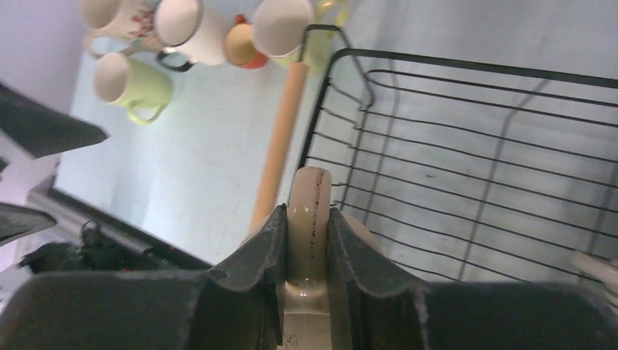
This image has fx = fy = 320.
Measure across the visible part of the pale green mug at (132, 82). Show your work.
Real size ~ 8.3 cm
Edges: (118, 105), (145, 64)
Size in the image = sqrt((145 - 118)**2 + (105 - 64)**2) = 49 px
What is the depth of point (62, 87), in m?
0.70
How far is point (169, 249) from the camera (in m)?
0.58
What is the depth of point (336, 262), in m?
0.08
